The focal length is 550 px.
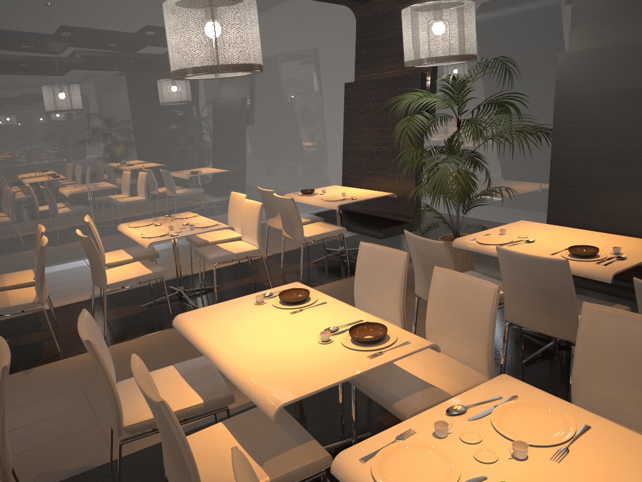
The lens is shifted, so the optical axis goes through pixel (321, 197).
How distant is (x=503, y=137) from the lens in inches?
185

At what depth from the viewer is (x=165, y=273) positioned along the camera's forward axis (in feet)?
15.5

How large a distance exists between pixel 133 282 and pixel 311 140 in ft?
15.1

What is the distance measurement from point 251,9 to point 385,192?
2914 millimetres

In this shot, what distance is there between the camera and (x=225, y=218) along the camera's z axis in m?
8.02

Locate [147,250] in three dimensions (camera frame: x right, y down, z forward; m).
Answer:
(-1.70, 0.52, 5.45)

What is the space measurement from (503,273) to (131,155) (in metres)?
5.49

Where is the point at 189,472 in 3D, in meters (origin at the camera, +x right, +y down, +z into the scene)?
(-0.43, 0.89, 1.79)

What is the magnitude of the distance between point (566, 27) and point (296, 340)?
495 cm

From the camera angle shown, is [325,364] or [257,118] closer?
[325,364]

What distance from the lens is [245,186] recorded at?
8.14 meters

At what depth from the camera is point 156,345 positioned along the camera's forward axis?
4328mm

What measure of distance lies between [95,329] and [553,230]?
9.86 ft

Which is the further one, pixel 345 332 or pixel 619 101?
pixel 619 101

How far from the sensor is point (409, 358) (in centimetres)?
274

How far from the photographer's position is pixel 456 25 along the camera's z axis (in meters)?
4.56

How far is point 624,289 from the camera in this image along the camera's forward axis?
12.0ft

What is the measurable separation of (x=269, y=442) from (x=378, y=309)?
1.32 meters

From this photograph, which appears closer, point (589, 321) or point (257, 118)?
point (589, 321)

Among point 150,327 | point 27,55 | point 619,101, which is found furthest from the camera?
point 27,55

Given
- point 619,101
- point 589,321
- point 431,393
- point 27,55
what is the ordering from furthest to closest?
1. point 27,55
2. point 619,101
3. point 431,393
4. point 589,321

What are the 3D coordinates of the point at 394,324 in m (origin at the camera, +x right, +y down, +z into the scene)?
(0.42, 0.73, 3.19)

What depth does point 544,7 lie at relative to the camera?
600 cm
